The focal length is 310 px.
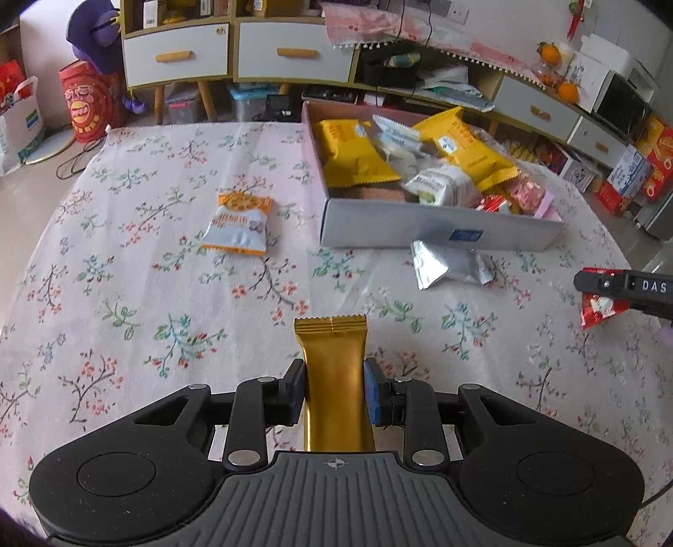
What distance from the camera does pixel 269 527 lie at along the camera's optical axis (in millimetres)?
40

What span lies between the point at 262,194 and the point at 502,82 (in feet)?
3.625

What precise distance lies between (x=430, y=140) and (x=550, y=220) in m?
0.149

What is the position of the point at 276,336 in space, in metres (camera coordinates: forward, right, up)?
(0.196, -0.039, -0.029)

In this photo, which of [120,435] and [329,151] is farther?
[329,151]

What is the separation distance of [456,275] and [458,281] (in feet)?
0.049

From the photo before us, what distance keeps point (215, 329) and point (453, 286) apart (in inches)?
7.06

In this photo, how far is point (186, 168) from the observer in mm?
287

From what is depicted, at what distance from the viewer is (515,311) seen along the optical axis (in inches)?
9.23

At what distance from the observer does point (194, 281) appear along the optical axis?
0.692ft

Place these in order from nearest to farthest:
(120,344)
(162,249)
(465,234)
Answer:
(120,344) < (162,249) < (465,234)

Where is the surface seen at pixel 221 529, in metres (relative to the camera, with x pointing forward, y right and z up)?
(0.038, -0.019, -0.039)

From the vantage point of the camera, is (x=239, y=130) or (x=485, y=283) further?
(x=239, y=130)

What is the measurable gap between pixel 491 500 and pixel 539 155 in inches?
69.62

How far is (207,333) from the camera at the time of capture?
0.190 metres

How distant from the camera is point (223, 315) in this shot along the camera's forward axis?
199mm

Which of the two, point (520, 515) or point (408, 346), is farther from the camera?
point (408, 346)

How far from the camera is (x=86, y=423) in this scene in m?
0.135

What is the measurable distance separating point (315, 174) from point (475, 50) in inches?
40.76

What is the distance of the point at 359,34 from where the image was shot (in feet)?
2.350

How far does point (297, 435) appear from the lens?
0.162m

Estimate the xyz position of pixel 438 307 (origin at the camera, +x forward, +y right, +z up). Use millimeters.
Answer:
(227, 76, -13)

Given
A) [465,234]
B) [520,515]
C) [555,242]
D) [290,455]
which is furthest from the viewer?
[555,242]
